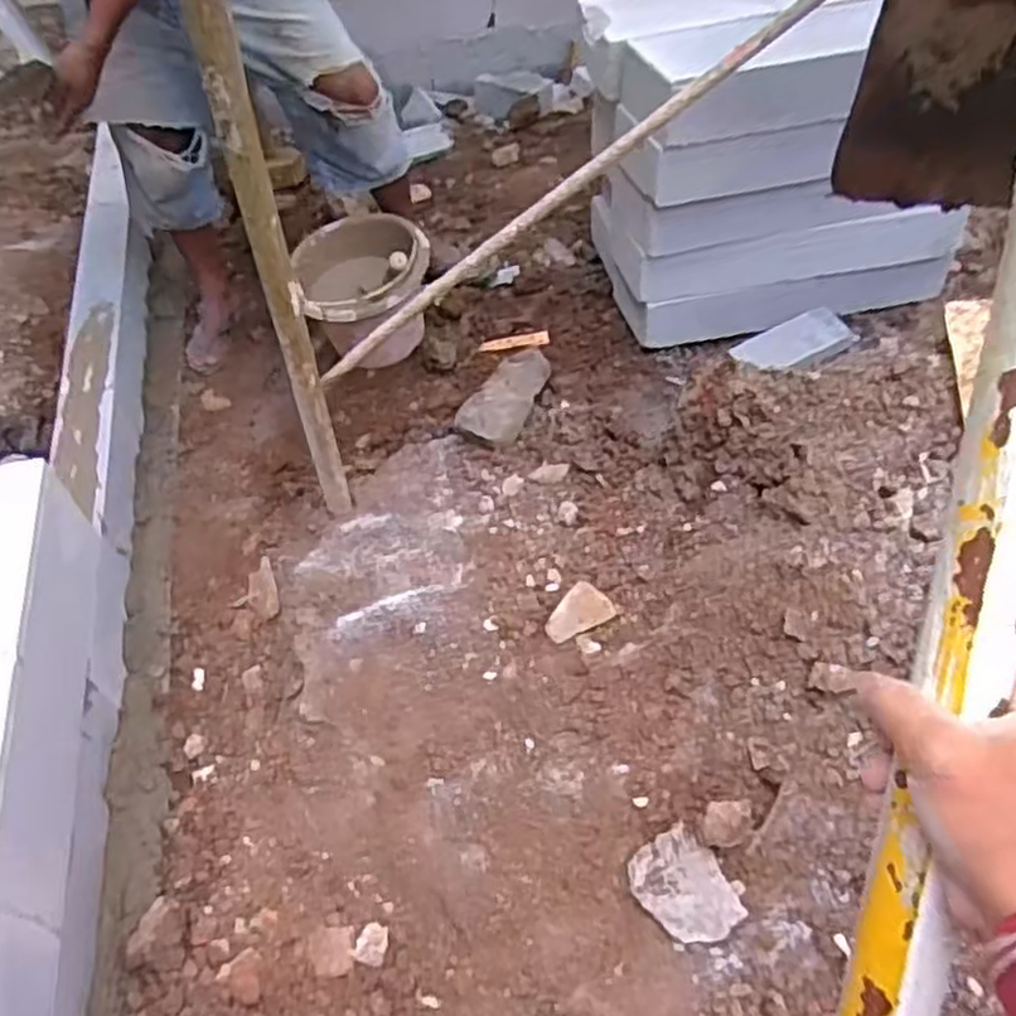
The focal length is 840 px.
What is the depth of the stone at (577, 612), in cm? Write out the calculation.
Opposite edges: (545, 632), (611, 599)
Actual size ≈ 10.7 cm
Apparent size = sqrt((611 - 545)^2 + (632 - 599)^2) = 74 px
Depth = focal length * actual size / apparent size = 840 * 10.7 / 74 = 121.5 cm
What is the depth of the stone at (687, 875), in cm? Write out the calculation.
Opposite edges: (643, 844), (730, 934)
Actual size ≈ 14.4 cm
Apparent size = sqrt((730 - 643)^2 + (934 - 844)^2) = 125 px
Depth = focal length * actual size / apparent size = 840 * 14.4 / 125 = 96.8 cm
